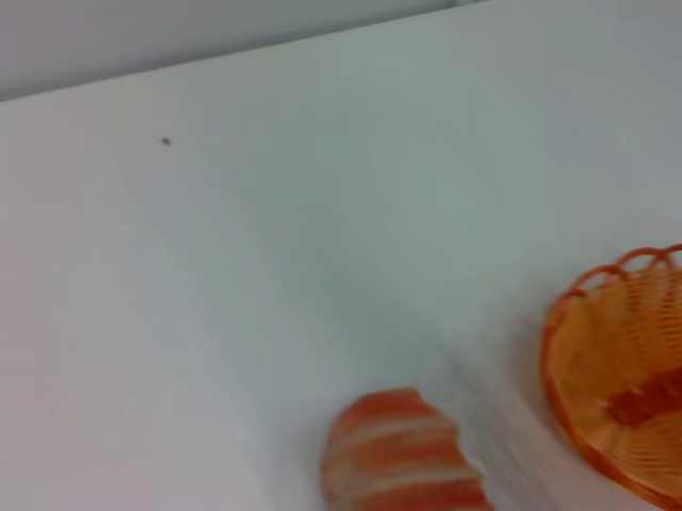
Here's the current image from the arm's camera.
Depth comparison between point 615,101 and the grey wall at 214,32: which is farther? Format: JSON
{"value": "point 615,101"}

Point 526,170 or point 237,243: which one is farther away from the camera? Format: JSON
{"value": "point 526,170"}

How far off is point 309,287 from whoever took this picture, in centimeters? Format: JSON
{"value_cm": 33.1}

